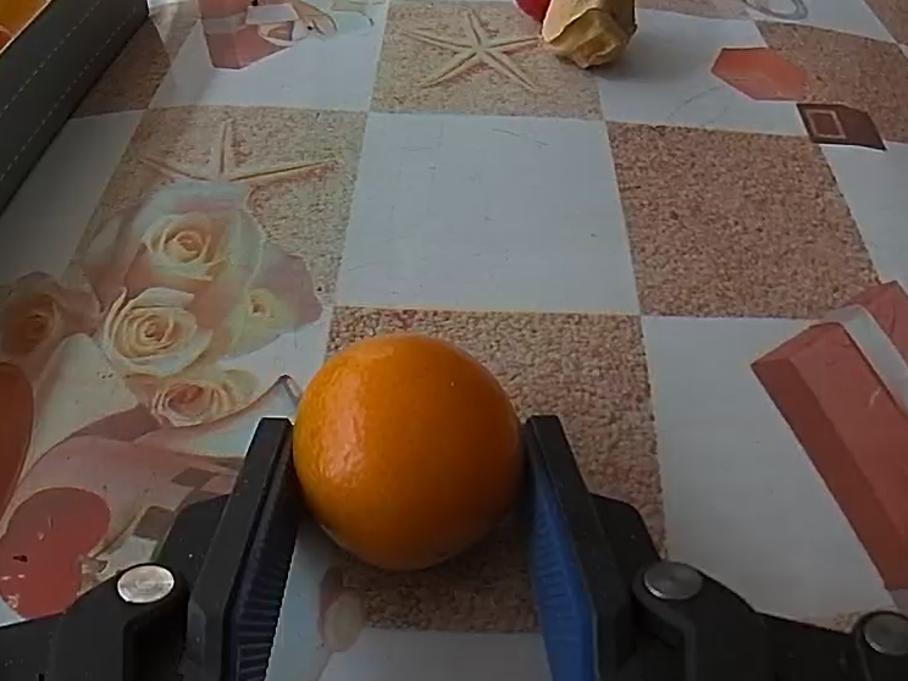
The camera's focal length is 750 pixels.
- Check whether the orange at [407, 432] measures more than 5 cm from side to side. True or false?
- false
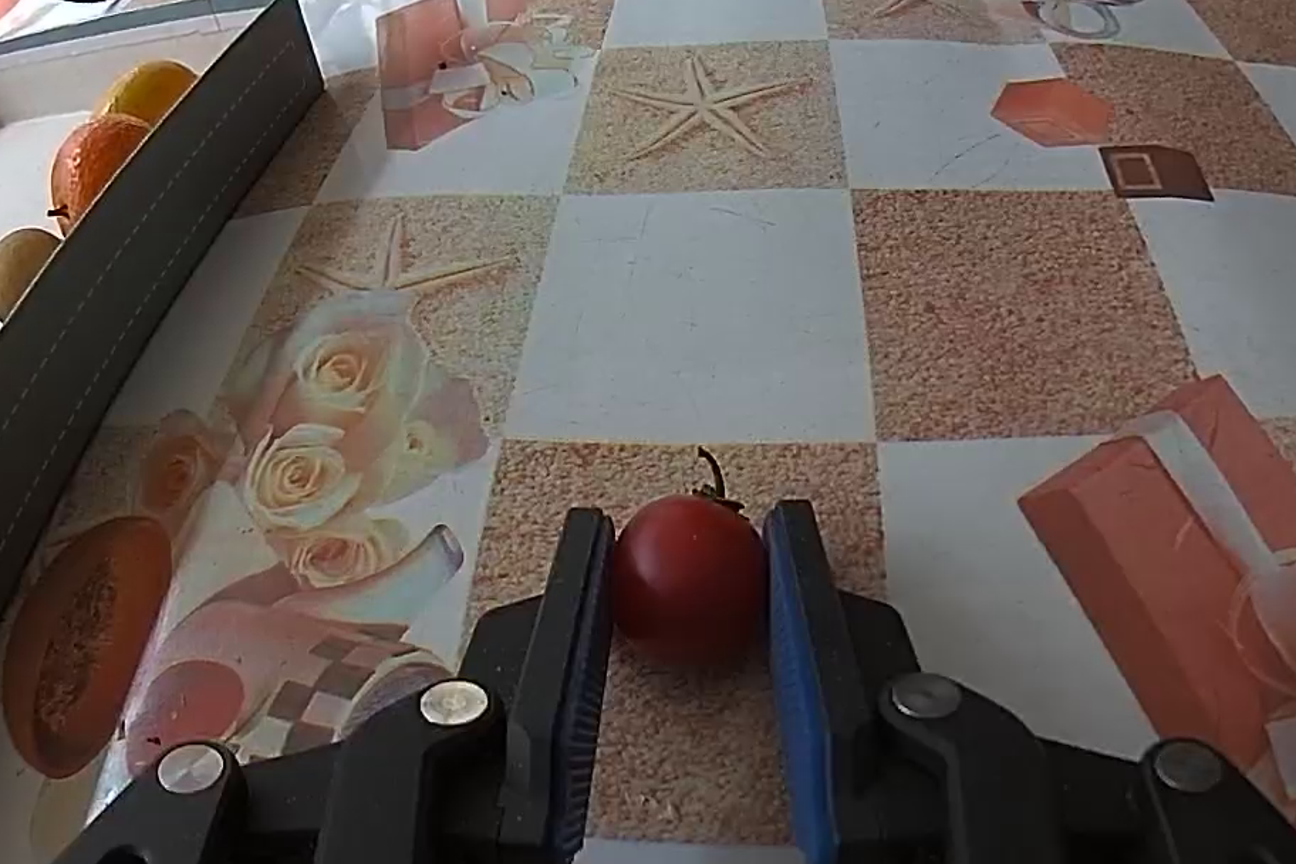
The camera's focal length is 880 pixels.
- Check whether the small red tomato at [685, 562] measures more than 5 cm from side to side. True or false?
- false
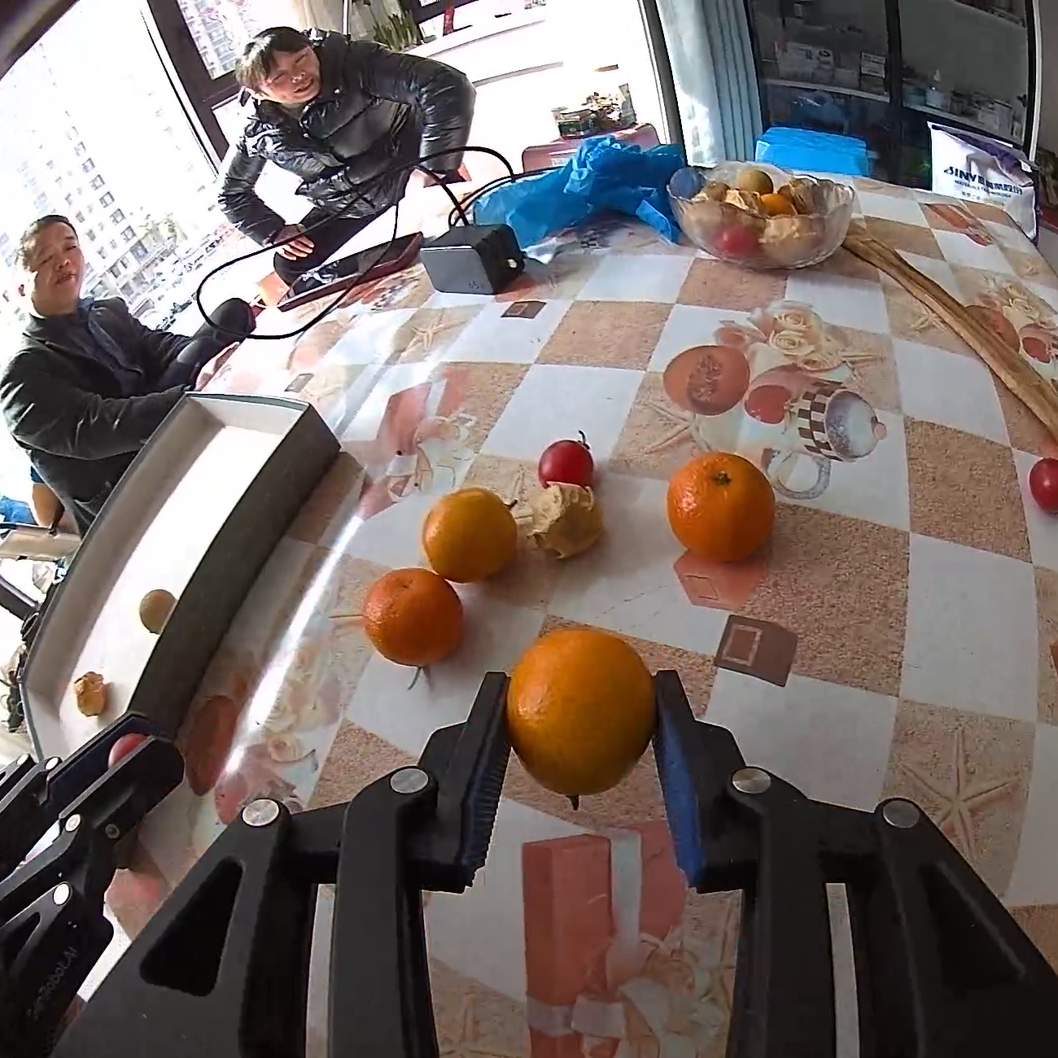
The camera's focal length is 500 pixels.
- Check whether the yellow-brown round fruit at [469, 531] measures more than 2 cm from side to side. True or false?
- true
